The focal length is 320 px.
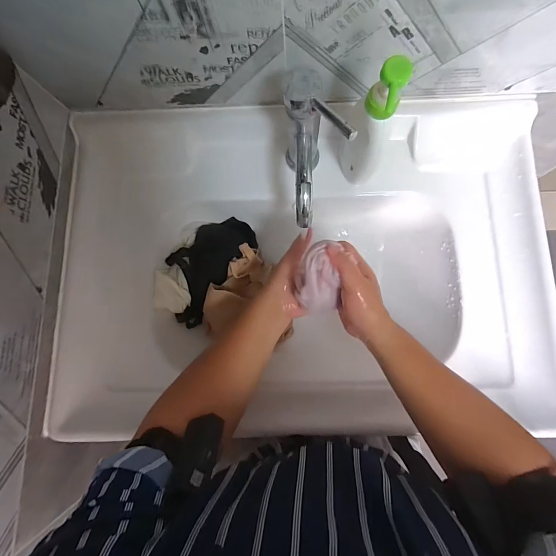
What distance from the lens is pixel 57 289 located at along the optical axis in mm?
472

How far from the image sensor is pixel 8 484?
40.9 centimetres

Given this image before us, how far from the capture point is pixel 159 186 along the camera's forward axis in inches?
20.35

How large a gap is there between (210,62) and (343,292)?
12.96 inches

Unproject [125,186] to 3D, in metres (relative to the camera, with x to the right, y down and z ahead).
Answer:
(-0.244, -0.150, 0.508)

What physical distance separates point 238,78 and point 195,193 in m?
0.19

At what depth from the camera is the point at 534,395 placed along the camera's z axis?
0.43 meters

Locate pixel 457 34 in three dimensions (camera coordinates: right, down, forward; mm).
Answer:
(209, -284, 337)

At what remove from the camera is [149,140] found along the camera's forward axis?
495 millimetres

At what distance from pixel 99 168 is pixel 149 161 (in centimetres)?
7.7

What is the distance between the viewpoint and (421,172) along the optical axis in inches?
19.36

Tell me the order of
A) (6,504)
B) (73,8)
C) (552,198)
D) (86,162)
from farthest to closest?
(552,198) > (86,162) > (6,504) > (73,8)

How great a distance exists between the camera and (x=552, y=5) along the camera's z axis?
0.30 metres

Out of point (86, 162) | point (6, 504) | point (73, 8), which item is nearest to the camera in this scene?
point (73, 8)

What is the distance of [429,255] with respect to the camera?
51.5 centimetres

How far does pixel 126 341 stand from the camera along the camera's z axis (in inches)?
20.16

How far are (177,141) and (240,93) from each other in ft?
0.43

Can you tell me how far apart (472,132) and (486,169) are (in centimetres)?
6.2

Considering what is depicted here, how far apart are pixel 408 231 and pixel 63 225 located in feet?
1.80

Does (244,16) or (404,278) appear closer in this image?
(244,16)

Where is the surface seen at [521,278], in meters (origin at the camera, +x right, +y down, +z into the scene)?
(0.358, -0.001, 0.449)

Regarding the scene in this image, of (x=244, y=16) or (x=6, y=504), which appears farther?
(x=6, y=504)
